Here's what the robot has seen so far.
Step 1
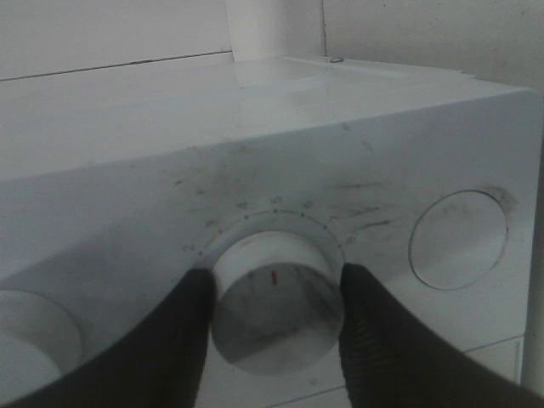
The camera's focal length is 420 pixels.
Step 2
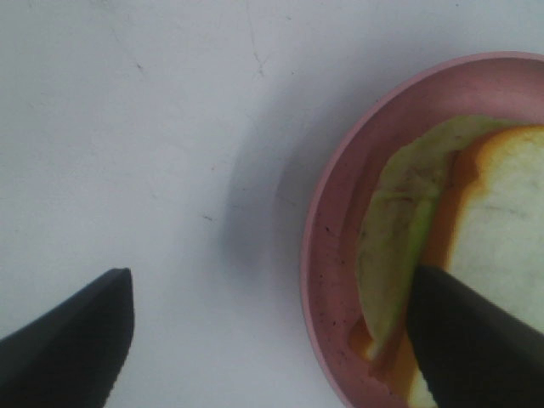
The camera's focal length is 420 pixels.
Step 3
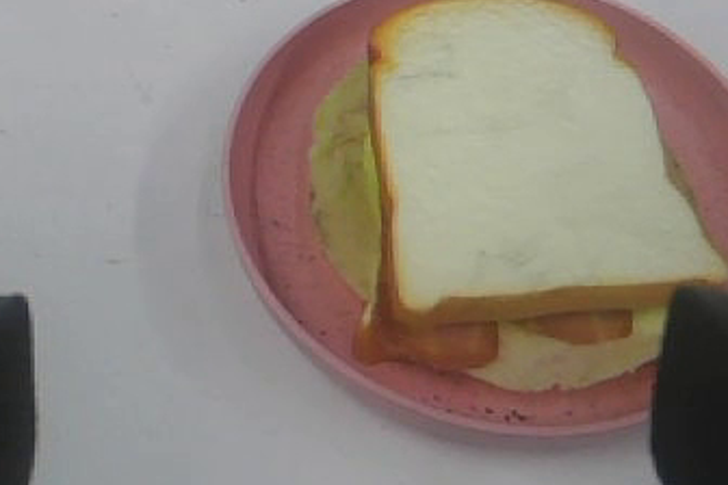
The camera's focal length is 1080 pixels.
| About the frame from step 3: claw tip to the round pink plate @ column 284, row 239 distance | 29 centimetres. |
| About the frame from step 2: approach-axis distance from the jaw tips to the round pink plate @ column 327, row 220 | 10 centimetres. |
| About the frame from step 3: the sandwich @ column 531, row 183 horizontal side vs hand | Right. |
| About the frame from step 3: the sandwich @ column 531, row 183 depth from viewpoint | 38 centimetres. |
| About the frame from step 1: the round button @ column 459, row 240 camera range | 14 centimetres. |
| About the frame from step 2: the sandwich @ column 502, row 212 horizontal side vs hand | Right. |
